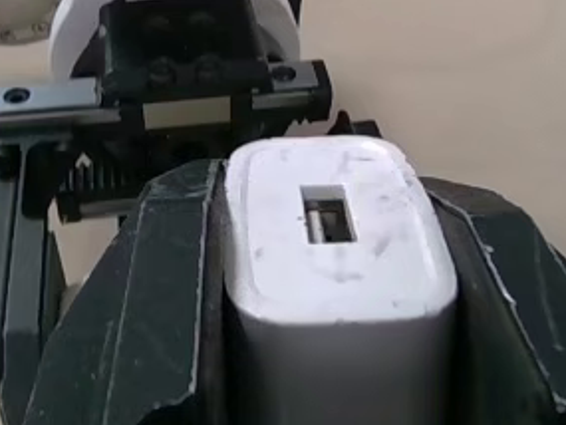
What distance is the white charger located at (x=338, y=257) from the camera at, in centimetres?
8
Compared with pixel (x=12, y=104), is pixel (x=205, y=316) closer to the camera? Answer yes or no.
Yes.
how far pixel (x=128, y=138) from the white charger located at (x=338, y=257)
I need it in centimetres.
11
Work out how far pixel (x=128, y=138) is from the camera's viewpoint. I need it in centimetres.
17
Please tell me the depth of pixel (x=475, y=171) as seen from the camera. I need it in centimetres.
24
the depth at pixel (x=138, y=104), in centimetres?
17
